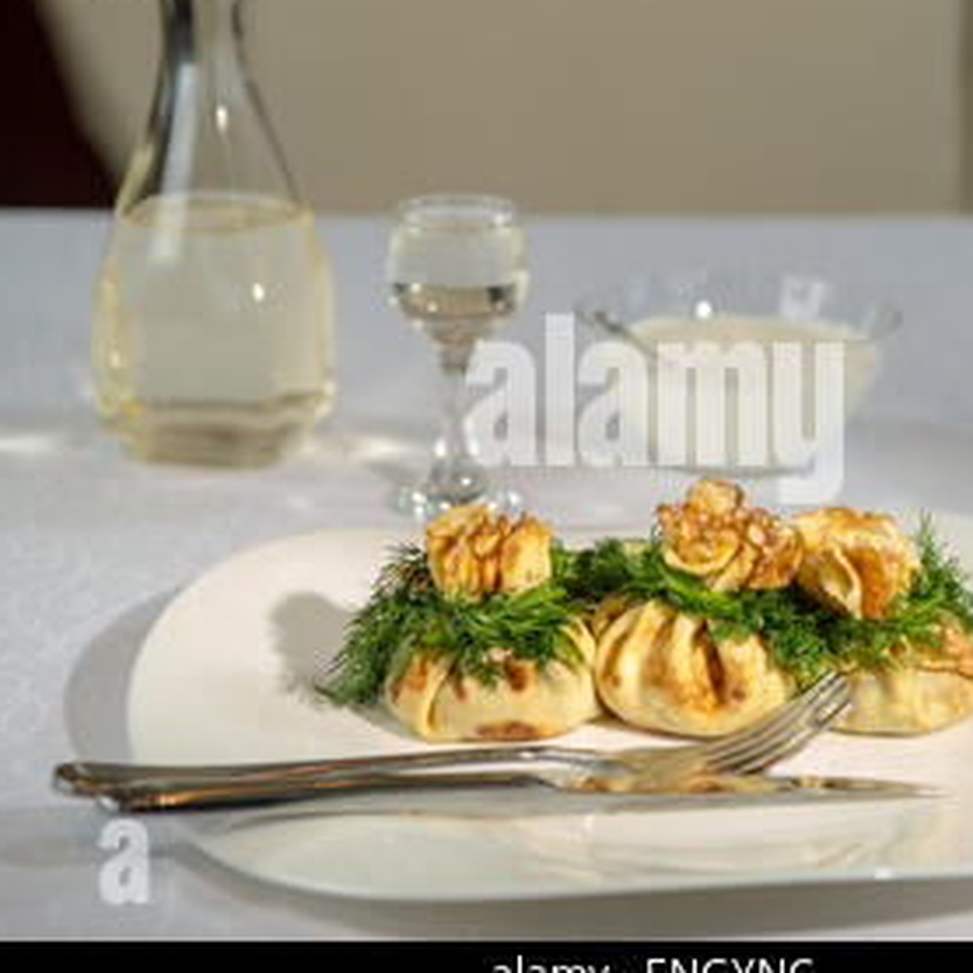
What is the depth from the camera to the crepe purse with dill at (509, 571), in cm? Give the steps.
Edges: (483, 503), (483, 741)
Actual size parallel to the image plane: about 7.5 cm
Size in the image = 741 - 503 = 238 px
Focal length: about 1830 px
Depth = focal length * actual size / size in the image = 1830 * 7.5 / 238 = 57.7 cm
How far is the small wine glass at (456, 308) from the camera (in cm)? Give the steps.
Edges: (456, 195), (456, 504)
Actual size parallel to the image plane: about 14.1 cm
Size in the image = 504 - 195 = 309 px
Depth = focal length * actual size / size in the image = 1830 * 14.1 / 309 = 83.5 cm
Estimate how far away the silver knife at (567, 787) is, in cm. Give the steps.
Edges: (100, 793), (906, 782)
Actual size parallel to the image plane: about 23.5 cm
Size in the image = sqrt((906 - 100)^2 + (793 - 782)^2) = 806 px
Depth = focal length * actual size / size in the image = 1830 * 23.5 / 806 = 53.4 cm
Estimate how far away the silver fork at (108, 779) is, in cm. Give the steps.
Edges: (66, 794), (849, 704)
Actual size parallel to the image plane: about 23.7 cm
Size in the image = sqrt((849 - 66)^2 + (794 - 704)^2) = 788 px
Depth = focal length * actual size / size in the image = 1830 * 23.7 / 788 = 55.0 cm
